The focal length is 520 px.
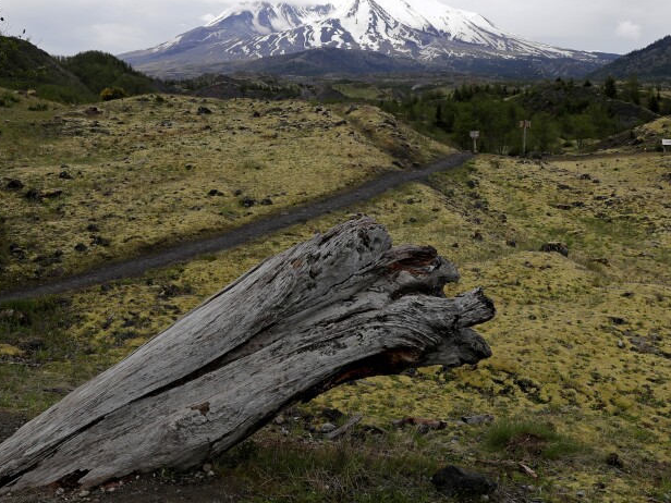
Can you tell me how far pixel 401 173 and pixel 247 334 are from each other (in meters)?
38.1

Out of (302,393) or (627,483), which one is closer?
(302,393)

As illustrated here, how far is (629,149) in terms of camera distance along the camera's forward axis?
67364 millimetres

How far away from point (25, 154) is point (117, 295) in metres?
24.6

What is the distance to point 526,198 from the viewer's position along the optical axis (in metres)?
44.5

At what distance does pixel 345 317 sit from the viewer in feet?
31.9

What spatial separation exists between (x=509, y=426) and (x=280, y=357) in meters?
6.94

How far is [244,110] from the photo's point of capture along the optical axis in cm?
6253

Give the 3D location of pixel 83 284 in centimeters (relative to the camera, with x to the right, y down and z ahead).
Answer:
(-1118, 146, 2248)

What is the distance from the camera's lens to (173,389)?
9.21 meters

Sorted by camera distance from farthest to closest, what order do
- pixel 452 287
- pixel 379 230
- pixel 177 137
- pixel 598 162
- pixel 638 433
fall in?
pixel 598 162 → pixel 177 137 → pixel 452 287 → pixel 638 433 → pixel 379 230

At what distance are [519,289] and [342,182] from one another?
18.7 meters

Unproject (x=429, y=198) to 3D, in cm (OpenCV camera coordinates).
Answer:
(710, -403, 3958)

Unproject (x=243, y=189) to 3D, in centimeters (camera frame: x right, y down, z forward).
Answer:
(-651, -434, 3614)

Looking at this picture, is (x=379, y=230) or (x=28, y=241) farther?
(x=28, y=241)

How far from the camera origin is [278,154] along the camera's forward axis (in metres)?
44.5

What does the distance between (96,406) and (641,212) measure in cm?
4155

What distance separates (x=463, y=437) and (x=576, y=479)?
2.72m

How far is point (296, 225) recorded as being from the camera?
103 feet

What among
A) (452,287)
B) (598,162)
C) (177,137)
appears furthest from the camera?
(598,162)

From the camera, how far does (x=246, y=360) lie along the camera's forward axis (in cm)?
939

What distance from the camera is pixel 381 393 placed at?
1598 cm

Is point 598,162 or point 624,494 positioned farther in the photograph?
point 598,162
